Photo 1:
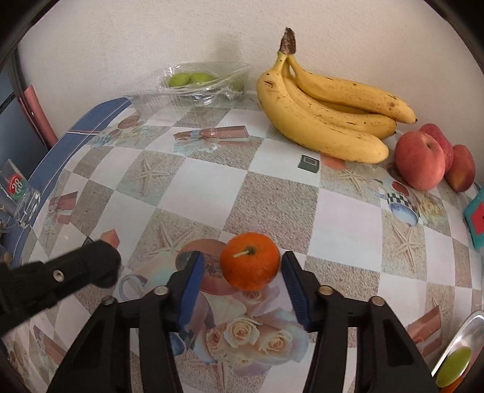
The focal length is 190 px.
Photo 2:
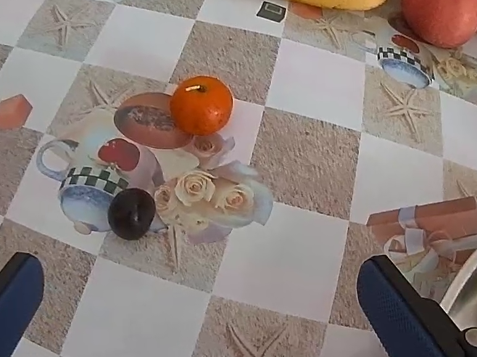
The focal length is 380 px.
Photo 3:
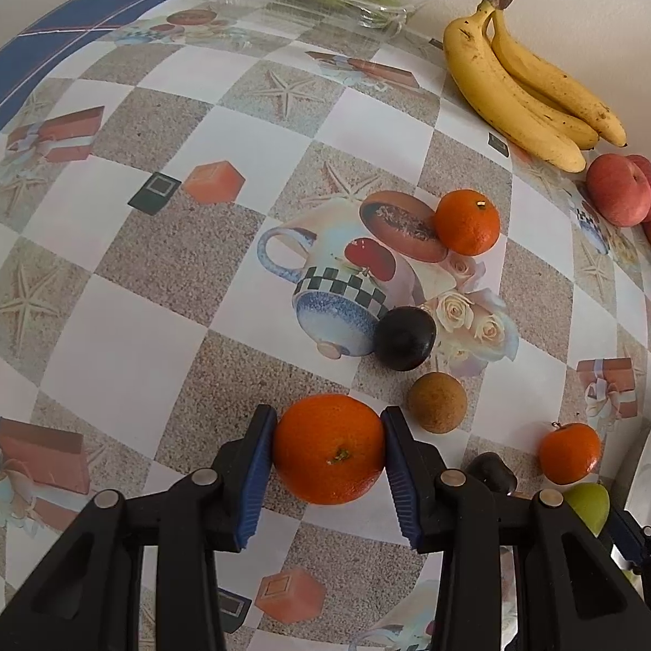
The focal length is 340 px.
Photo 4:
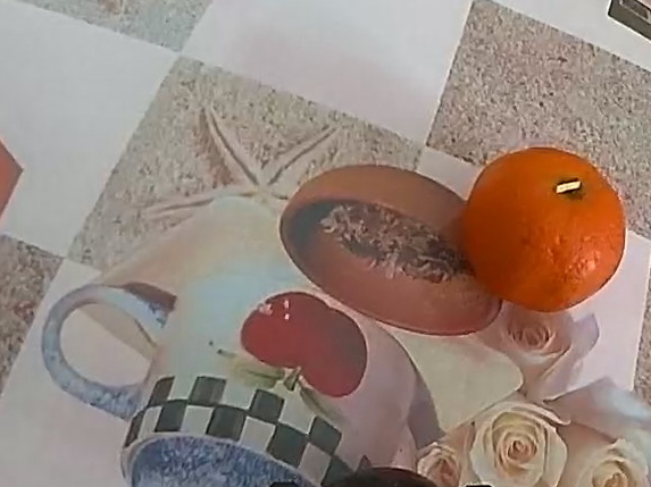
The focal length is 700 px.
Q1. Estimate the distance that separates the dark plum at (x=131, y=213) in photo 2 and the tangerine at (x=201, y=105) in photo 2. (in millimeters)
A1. 70

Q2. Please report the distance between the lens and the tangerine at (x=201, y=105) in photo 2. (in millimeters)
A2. 210

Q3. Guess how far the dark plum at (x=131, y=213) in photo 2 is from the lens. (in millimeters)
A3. 186

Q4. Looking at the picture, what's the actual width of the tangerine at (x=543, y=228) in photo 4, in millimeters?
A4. 35

